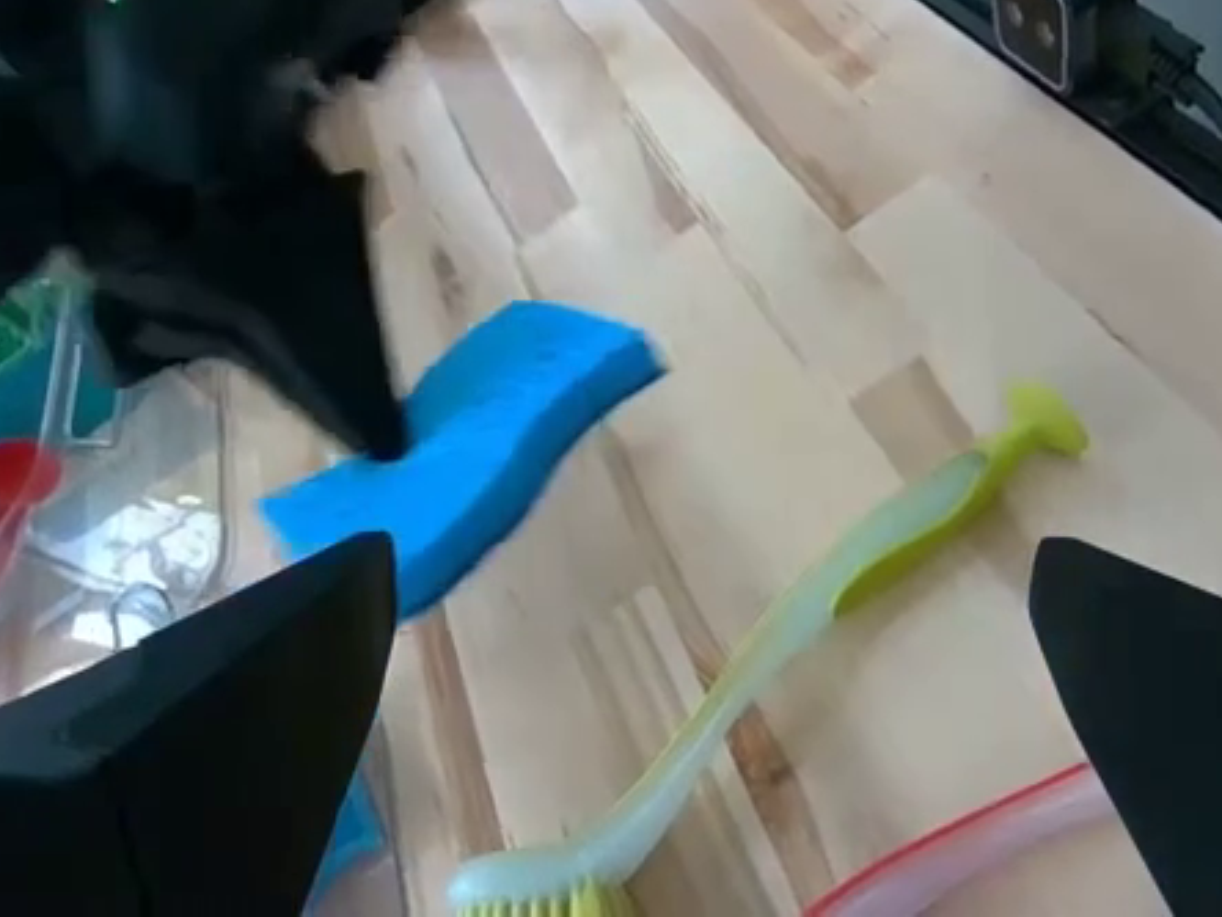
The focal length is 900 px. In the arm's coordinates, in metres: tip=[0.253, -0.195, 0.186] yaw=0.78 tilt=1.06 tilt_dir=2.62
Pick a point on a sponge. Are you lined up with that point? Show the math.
Sponge: at (466, 450)
Spot straight below the gripper: (978, 869)
Offset right in the image: about -0.092 m
Offset up in the image: about 0.086 m
Image right, in the arm's axes = (cos(yaw), sin(yaw)) = (cos(0.78), sin(0.78)) = (0.711, 0.703)
Image up, in the arm's axes = (-sin(yaw), cos(yaw)) = (-0.703, 0.711)
Move = offset right * image right + offset up * image up = -0.092 * (0.711, 0.703) + 0.086 * (-0.703, 0.711) = (-0.126, -0.004) m
Target = tip + move = (0.253, -0.195) + (-0.126, -0.004) = (0.127, -0.199) m
Length of the move = sqrt((-0.126)^2 + (-0.004)^2) = 0.126 m
Lined up (within 0.02 m)? 0.126 >= 0.02, so no
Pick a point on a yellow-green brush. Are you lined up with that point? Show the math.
Yellow-green brush: at (813, 612)
Spot straight below the gripper: (978, 869)
Offset right in the image: about -0.035 m
Offset up in the image: about 0.080 m
Image right, in the arm's axes = (cos(yaw), sin(yaw)) = (cos(0.78), sin(0.78)) = (0.711, 0.703)
Image up, in the arm's axes = (-sin(yaw), cos(yaw)) = (-0.703, 0.711)
Move = offset right * image right + offset up * image up = -0.035 * (0.711, 0.703) + 0.080 * (-0.703, 0.711) = (-0.081, 0.032) m
Target = tip + move = (0.253, -0.195) + (-0.081, 0.032) = (0.172, -0.163) m
Length of the move = sqrt((-0.081)^2 + 0.032^2) = 0.087 m
Lined up (within 0.02 m)? 0.087 >= 0.02, so no
